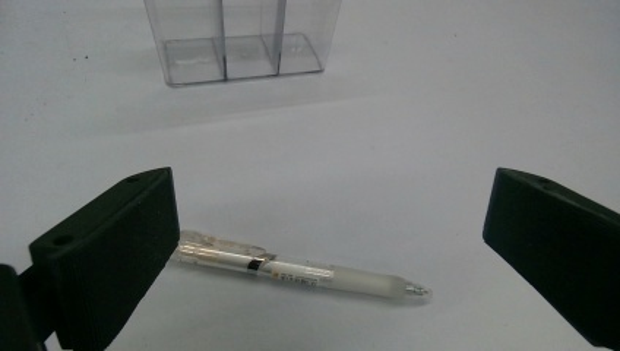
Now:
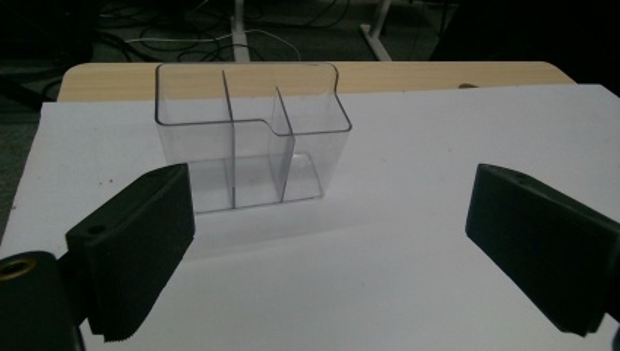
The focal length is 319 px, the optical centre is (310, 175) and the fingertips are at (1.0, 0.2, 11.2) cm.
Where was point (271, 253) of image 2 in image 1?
[269, 122]
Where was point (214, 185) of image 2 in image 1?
[203, 60]
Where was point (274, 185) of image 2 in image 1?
[269, 61]
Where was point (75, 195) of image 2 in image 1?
[46, 69]
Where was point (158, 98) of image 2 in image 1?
out of view
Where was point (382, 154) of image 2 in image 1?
[382, 38]
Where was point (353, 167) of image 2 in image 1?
[352, 50]
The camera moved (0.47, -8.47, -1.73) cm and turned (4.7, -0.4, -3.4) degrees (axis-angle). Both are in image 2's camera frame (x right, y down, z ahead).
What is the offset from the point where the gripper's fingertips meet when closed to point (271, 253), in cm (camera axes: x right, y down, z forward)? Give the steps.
Match in image 1: (269, 122)
Lens distortion: small
Corrected for the turn = (269, 122) rotated by (-4.7, 0.4, 3.4) degrees = (274, 146)
Parallax in y = 146 - 253 = -107 px
Pixels from centre = 146 - 175 = -29 px
Depth = (focal length * move down - pixels from centre * move ahead) / parallax = (319 * (-8.47) - (-29) * (-1.73)) / (-107) = (-2701.93 - 50.17) / (-107) = -2752.1 / (-107) = 25.7 cm
Right of the camera = (x - centre x) * depth / focal length = (271 - 310) * 25.7 / 319 = -3.1 cm
Down from the camera = (y - centre y) * depth / focal length = (253 - 175) * 25.7 / 319 = 6.3 cm
From the fingertips = (right, down, depth) - fingertips = (-3.1, 6.3, 25.7) - (1.0, 0.2, 11.2) = (-4.1, 6.1, 14.5) cm
Between the fingers? no
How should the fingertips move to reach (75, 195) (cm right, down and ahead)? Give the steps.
Match in image 1: (46, 69)
Lens distortion: small
Corrected for the turn = (46, 69) rotated by (-4.7, 0.4, 3.4) degrees = (62, 83)
Parallax in y = 83 - 195 = -112 px
Pixels from centre = 83 - 175 = -92 px
Depth = (focal length * move down - pixels from centre * move ahead) / parallax = (319 * (-8.47) - (-92) * (-1.73)) / (-112) = (-2701.93 - 159.16) / (-112) = -2861.09 / (-112) = 25.5 cm
Right of the camera: about -19.0 cm
Down from the camera: about 1.6 cm
From the fingertips = (right, down, depth) - fingertips = (-19.0, 1.6, 25.5) - (1.0, 0.2, 11.2) = (-20.0, 1.4, 14.3) cm
Between the fingers? no
